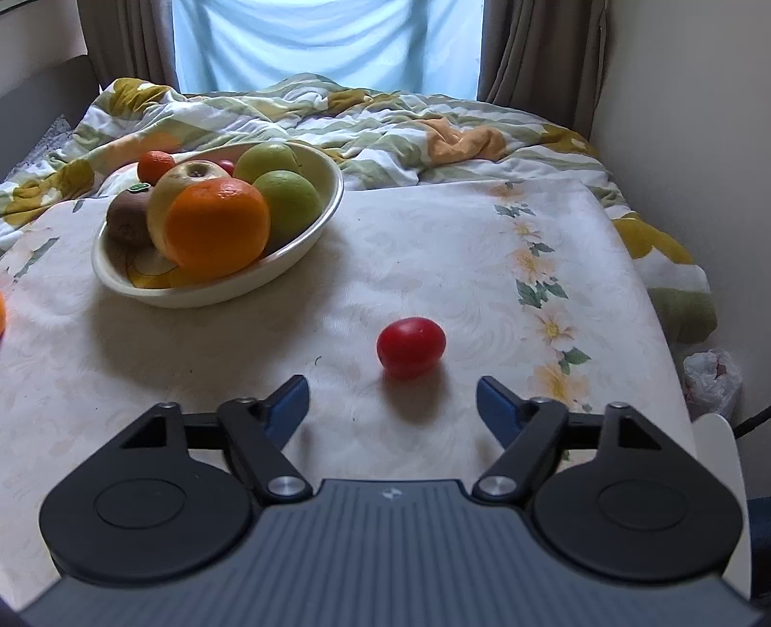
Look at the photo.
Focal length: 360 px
Question: Explaining to a person looking back at the camera: is the orange at <218, 221> on their right or left relative to the smooth red fruit at <410, 345>?
Answer: right

Question: If this photo were rotated 180 degrees, would the bowl at <108, 253> end up right of centre?
Answer: yes

Question: Seen from the camera, which direction should I sweep my arm to get from the smooth red fruit at <410, 345> over to the orange at <218, 221>: left or right?
Answer: left

